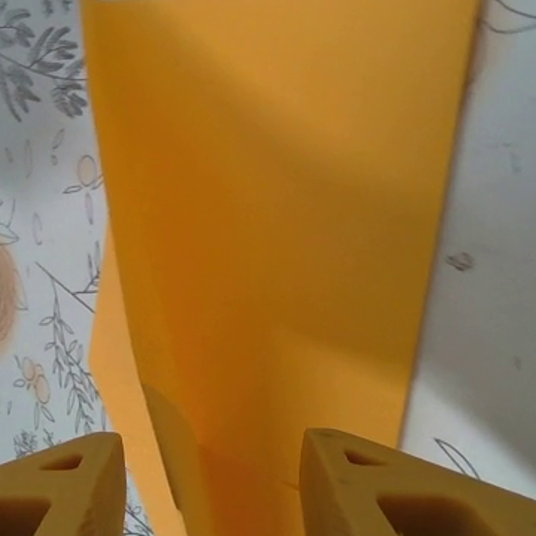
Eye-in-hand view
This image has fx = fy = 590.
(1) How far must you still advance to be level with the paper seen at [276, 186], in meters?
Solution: 0.048 meters
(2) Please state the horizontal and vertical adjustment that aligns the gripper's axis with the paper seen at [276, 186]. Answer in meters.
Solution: Right: 0.013 meters, up: 0.028 meters
